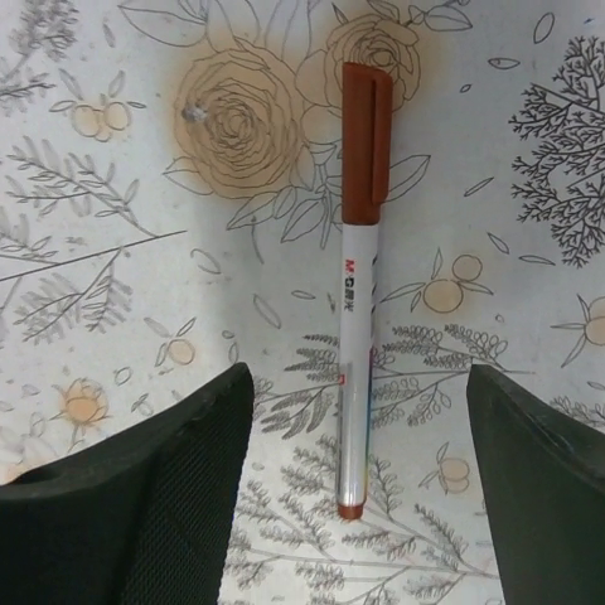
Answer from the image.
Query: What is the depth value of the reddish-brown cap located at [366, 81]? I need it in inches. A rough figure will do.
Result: approx. 5 inches
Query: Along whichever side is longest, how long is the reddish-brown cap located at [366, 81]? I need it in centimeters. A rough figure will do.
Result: approx. 4 centimeters
